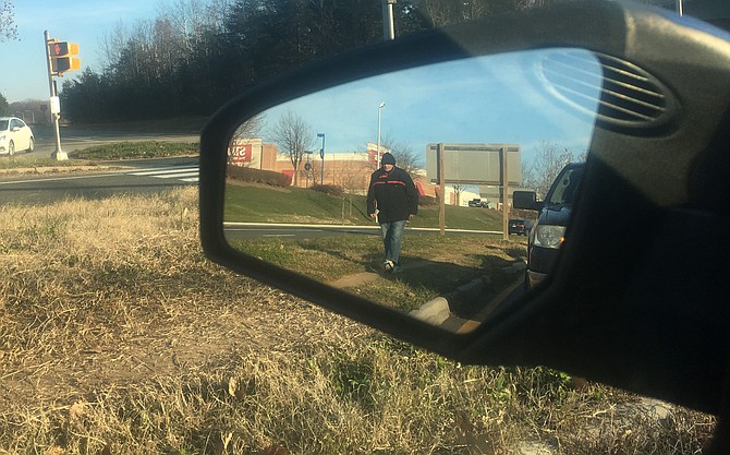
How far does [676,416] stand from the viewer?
299 centimetres

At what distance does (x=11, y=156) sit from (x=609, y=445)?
30.5 meters

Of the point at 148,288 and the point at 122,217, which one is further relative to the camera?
the point at 122,217

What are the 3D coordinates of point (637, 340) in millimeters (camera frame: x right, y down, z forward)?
(651, 270, 1634)

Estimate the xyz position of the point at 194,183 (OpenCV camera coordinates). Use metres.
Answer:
(-4.38, -1.12, 17.61)

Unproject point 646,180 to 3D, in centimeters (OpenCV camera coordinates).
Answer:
(61, -10, 147)

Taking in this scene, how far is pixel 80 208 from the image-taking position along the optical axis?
1059 centimetres

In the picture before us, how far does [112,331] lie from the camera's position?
188 inches

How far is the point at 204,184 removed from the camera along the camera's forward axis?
2570 millimetres

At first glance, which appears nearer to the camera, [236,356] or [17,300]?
[236,356]

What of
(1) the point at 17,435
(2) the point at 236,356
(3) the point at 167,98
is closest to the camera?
(1) the point at 17,435

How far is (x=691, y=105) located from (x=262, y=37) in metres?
49.0

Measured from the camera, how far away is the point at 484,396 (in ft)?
11.1

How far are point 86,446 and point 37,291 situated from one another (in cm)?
256

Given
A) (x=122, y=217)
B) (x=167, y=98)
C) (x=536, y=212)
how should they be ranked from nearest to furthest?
1. (x=536, y=212)
2. (x=122, y=217)
3. (x=167, y=98)

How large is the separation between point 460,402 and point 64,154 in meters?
28.0

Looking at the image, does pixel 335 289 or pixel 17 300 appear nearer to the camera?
pixel 335 289

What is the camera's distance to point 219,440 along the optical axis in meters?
3.21

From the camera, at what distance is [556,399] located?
349cm

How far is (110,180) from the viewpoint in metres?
19.1

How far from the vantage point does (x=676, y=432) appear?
9.75 ft

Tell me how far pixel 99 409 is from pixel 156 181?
52.8 ft

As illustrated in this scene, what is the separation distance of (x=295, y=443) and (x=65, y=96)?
2912 inches
